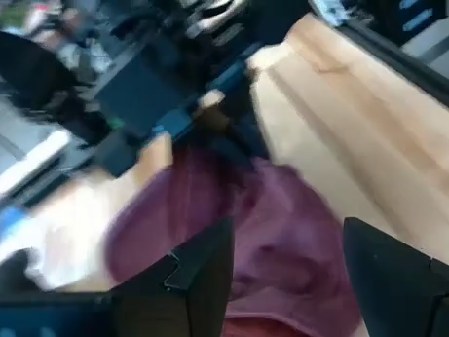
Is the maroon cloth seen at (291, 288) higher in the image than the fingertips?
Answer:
no
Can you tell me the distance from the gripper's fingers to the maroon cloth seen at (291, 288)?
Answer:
123 mm
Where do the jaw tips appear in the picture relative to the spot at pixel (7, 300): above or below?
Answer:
above
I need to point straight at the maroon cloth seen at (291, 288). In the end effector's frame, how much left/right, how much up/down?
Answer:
6 mm to the right / 91 mm down
